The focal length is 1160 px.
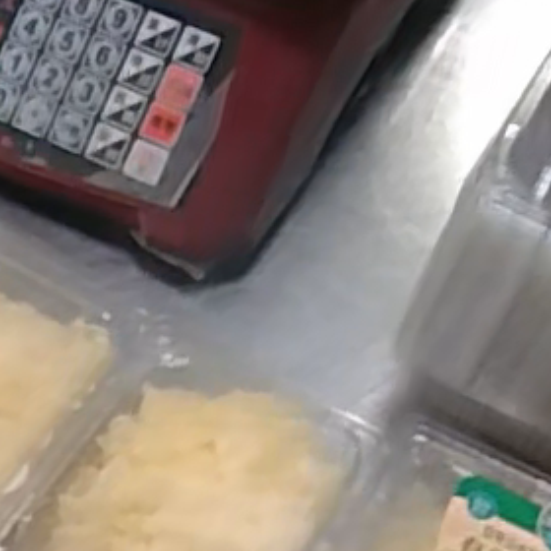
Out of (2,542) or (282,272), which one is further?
(282,272)

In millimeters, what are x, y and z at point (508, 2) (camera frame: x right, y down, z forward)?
(154, -180, 763)

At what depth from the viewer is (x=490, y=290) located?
1.454 feet

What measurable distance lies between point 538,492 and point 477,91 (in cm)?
31.0

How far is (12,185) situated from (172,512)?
0.227 metres

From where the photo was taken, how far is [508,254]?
0.425m

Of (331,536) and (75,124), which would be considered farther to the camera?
(75,124)

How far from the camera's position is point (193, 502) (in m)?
0.439

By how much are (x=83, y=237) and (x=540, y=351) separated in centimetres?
24.4

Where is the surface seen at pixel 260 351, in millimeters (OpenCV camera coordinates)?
(-7, 36, 551)

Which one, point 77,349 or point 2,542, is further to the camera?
point 77,349

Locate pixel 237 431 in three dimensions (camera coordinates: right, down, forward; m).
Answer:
(-0.015, 0.061, 0.459)

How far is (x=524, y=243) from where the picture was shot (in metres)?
0.418

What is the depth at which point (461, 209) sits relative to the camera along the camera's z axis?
16.68 inches

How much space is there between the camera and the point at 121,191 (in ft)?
1.859

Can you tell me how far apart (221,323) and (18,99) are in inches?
6.04

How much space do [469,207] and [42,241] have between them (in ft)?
0.796

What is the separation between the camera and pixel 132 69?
22.43 inches

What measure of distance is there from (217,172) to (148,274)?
2.51 inches

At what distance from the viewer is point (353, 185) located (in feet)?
2.083

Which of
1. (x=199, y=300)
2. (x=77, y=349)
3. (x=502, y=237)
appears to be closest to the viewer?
(x=502, y=237)

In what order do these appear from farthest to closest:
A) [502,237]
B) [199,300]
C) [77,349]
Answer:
[199,300]
[77,349]
[502,237]

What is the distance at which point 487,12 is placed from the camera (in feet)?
2.459
